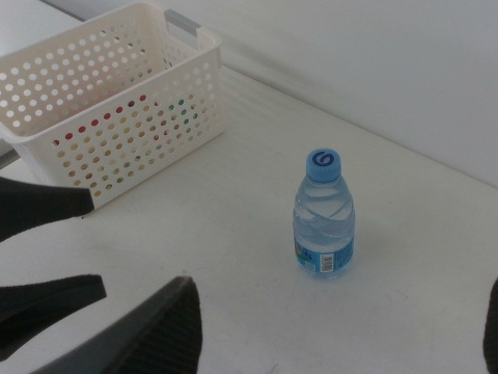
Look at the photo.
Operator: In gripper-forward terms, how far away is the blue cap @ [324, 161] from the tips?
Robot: 0.305 m
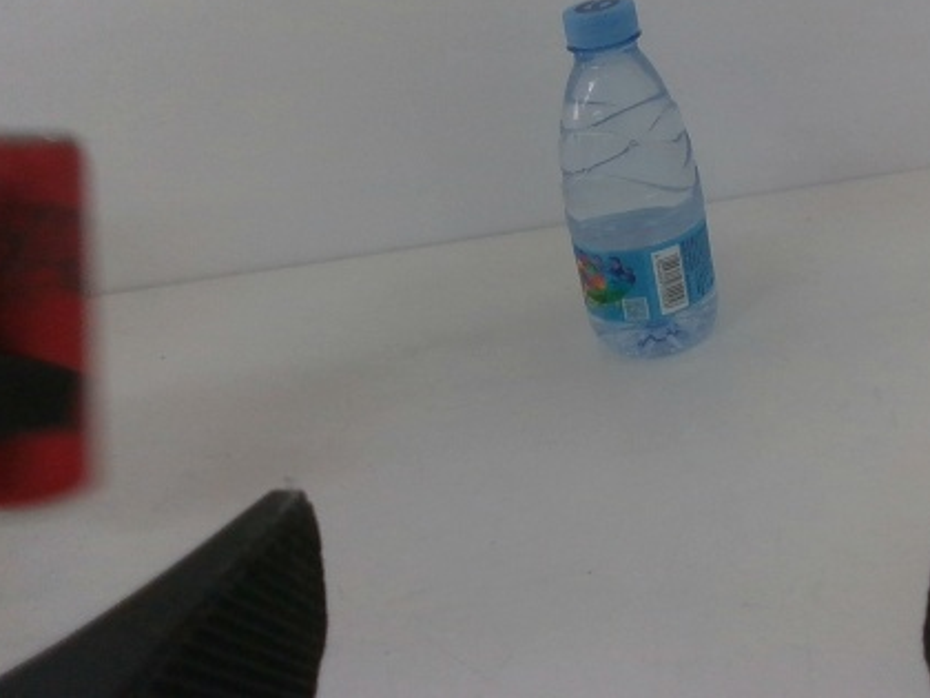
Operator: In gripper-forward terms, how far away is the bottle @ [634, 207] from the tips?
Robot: 0.342 m
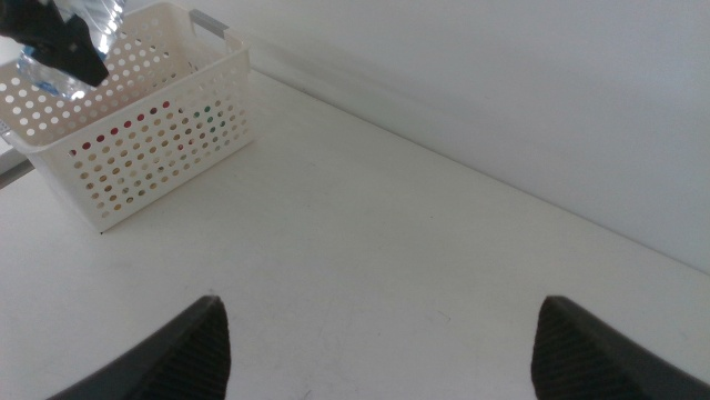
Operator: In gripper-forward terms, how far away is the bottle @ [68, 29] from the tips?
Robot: 0.360 m
